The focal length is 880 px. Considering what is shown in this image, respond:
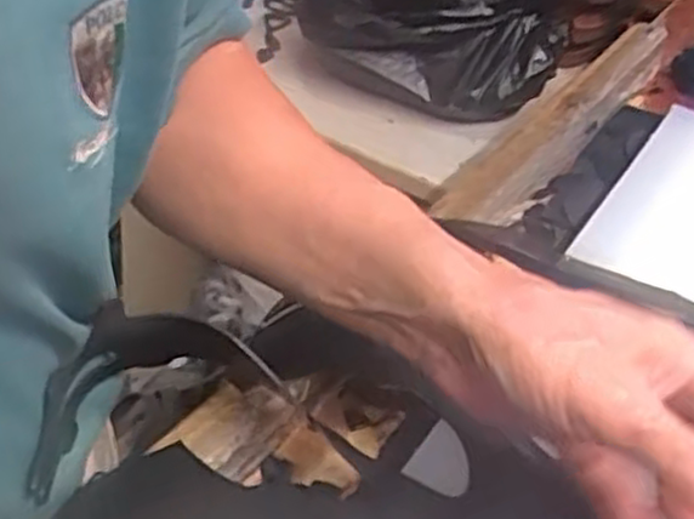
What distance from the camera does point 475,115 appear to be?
102.2 cm

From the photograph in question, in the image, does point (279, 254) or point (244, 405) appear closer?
point (279, 254)

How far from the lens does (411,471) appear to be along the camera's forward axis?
400 mm

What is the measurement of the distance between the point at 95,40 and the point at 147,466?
0.646 ft

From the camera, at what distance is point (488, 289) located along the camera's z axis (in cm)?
33.1

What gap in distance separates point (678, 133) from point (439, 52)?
369mm

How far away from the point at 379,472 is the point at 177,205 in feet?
0.504

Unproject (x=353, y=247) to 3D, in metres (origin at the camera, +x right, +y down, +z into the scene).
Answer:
(0.003, -0.005, 0.360)

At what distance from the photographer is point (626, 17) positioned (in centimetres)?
131.3

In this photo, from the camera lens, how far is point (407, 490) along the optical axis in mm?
391

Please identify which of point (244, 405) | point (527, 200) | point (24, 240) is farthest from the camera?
point (527, 200)

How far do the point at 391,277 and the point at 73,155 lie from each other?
0.436 ft

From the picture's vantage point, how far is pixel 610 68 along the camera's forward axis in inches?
29.46

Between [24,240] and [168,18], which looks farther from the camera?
[168,18]

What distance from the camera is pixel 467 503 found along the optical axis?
1.268ft

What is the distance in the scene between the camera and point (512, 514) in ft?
1.250

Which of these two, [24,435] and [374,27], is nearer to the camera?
[24,435]

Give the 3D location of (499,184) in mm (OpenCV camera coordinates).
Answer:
(103, -51, 595)

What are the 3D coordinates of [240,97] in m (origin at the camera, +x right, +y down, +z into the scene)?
(-0.050, -0.076, 0.407)

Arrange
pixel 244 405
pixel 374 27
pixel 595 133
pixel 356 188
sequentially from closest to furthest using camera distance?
pixel 356 188 → pixel 244 405 → pixel 595 133 → pixel 374 27

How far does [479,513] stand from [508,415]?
0.217 ft

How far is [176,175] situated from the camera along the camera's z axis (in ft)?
1.330

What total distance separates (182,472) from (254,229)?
0.109m
